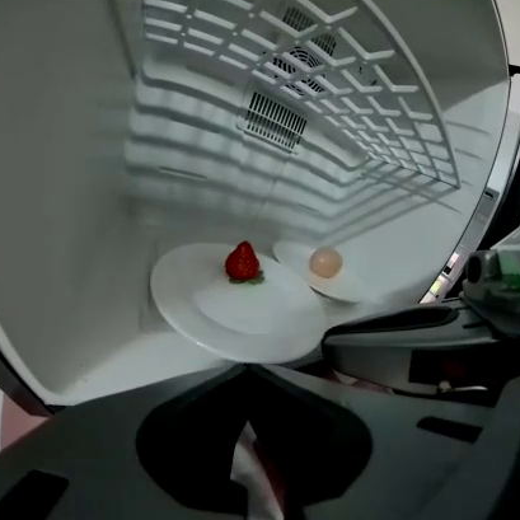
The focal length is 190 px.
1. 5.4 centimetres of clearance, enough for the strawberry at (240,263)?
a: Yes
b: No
a
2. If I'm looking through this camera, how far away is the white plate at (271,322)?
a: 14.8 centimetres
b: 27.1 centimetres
a
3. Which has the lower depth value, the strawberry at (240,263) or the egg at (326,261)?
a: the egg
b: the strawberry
b
